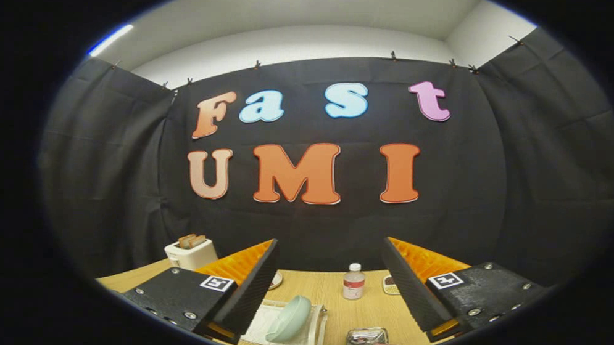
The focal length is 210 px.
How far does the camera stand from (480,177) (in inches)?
21.52

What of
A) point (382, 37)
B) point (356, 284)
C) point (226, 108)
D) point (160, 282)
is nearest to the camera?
point (160, 282)

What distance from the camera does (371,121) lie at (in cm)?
65.0

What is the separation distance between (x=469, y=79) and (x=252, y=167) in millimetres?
953

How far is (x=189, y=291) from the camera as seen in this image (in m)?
0.068

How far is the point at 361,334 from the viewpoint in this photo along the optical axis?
290 millimetres

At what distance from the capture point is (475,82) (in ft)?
1.833

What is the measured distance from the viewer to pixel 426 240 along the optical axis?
585 millimetres

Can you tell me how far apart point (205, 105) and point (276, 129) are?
0.400 m

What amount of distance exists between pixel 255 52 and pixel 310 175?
1.197 m

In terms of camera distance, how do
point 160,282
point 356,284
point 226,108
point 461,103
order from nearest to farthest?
point 160,282 < point 356,284 < point 461,103 < point 226,108

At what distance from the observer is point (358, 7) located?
43.21 inches

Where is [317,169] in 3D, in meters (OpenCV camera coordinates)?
(0.034, -0.011, 0.679)

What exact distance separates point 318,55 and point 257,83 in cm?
74.3

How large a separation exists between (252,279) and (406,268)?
0.081m

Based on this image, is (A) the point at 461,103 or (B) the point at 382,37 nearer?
(A) the point at 461,103

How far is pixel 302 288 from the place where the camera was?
0.524 metres

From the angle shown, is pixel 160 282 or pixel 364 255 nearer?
pixel 160 282

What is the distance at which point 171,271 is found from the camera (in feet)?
0.258

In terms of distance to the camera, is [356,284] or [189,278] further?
[356,284]

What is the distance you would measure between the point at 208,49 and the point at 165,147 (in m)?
1.071

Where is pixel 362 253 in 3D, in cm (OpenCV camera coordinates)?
(18.1, 26.7, 63.1)

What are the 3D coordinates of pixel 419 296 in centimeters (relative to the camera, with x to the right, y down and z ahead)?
(5.1, 5.7, 7.0)
